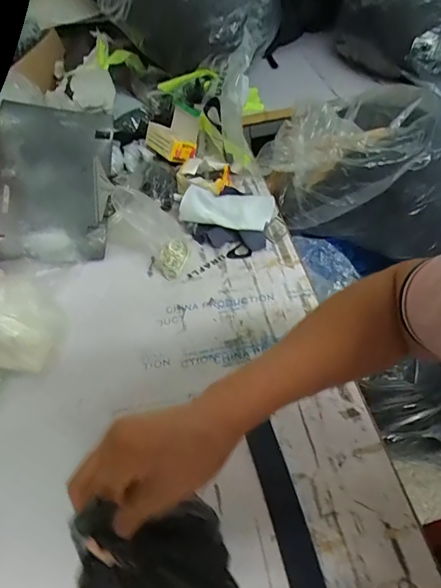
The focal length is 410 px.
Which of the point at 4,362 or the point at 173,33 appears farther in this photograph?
the point at 173,33

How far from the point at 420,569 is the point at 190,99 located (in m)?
0.960

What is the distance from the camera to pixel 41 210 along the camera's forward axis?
78.0 cm

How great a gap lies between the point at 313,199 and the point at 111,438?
647 mm

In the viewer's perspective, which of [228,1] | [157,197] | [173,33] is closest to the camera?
[157,197]

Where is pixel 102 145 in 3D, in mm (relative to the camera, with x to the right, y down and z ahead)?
(-243, -304, 866)

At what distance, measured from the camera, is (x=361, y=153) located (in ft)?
2.435

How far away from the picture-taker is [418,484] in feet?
3.687

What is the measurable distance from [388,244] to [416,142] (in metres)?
0.235

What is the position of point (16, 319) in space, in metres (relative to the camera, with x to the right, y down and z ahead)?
(-0.294, 0.037, 0.590)

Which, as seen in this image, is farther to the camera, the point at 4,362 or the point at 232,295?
the point at 232,295

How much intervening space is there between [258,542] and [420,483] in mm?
898

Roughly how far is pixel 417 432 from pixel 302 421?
2.213ft

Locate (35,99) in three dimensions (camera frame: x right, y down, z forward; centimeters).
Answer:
(-39.0, -40.9, 89.4)

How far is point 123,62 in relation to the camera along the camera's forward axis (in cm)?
111.1

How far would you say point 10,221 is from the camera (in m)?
0.769

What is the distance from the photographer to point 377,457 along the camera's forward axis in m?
0.488

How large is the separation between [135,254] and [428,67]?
82.3cm

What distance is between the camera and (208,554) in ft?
1.050

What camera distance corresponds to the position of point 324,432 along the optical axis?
522 mm

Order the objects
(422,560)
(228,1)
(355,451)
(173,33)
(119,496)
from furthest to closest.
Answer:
(173,33) → (228,1) → (355,451) → (422,560) → (119,496)

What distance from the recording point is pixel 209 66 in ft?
3.172
